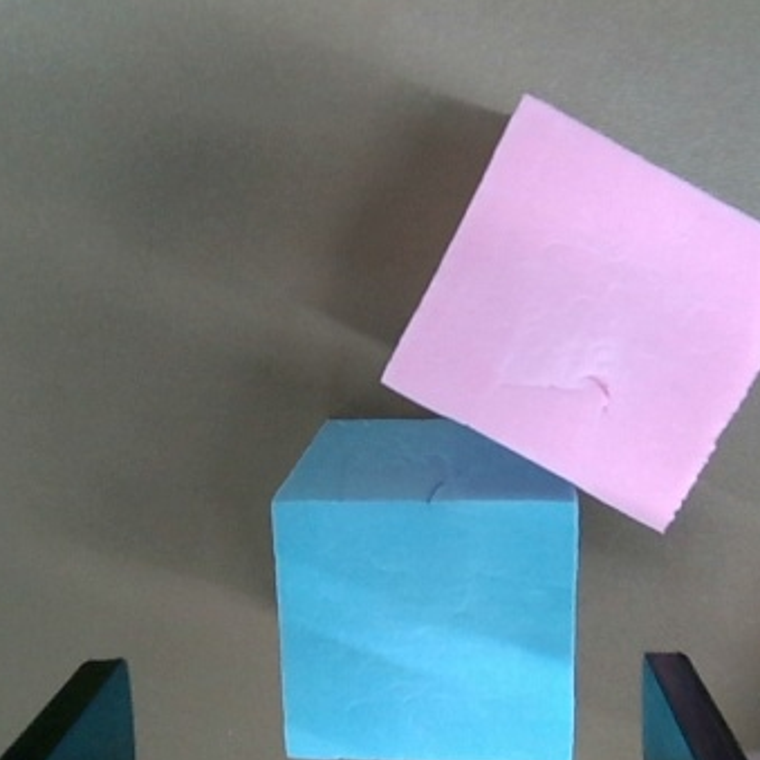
Query: In standard image coordinates, where y grows downward, which of the blue block at (427,543) or the pink block at (606,308) has the smaller y value?
Result: the pink block
Query: Reading this photo right to left, which comes first, the blue block at (427,543) or the pink block at (606,308)?
Result: the pink block
Query: Consider two statements: the blue block at (427,543) is to the right of the pink block at (606,308), and the blue block at (427,543) is to the left of the pink block at (606,308). Which statement fails, the first claim or the second claim?
Result: the first claim
Query: Suppose the wrist-camera picture is spun 180 degrees. Of the blue block at (427,543) or the pink block at (606,308), which ends up closer to the image's bottom?
Result: the pink block
